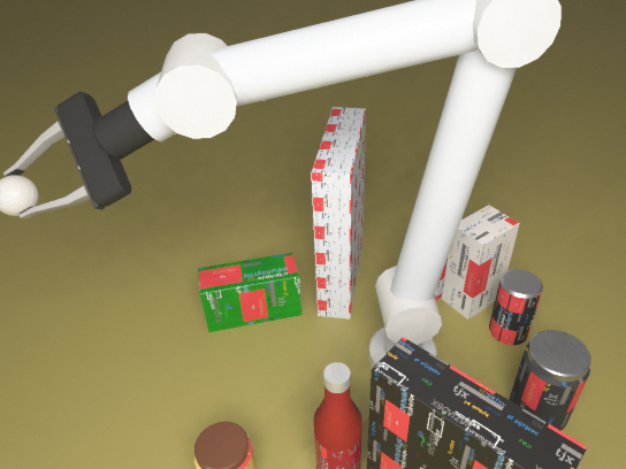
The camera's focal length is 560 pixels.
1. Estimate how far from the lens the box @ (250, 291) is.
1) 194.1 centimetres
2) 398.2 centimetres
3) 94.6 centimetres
3) 94.6 centimetres
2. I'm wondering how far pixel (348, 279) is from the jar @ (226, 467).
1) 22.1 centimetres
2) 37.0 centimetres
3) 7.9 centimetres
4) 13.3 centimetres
2) 37.0 centimetres
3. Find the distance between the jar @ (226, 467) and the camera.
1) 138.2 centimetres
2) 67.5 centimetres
2) 67.5 centimetres
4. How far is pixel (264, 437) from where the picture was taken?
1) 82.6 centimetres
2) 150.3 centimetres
1) 82.6 centimetres
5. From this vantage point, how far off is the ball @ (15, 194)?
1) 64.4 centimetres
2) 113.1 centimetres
1) 64.4 centimetres
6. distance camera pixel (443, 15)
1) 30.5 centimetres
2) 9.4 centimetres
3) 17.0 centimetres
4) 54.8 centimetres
4) 54.8 centimetres
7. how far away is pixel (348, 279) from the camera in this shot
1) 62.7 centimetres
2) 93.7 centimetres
2) 93.7 centimetres
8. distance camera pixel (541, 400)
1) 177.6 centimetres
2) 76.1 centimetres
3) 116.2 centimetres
2) 76.1 centimetres
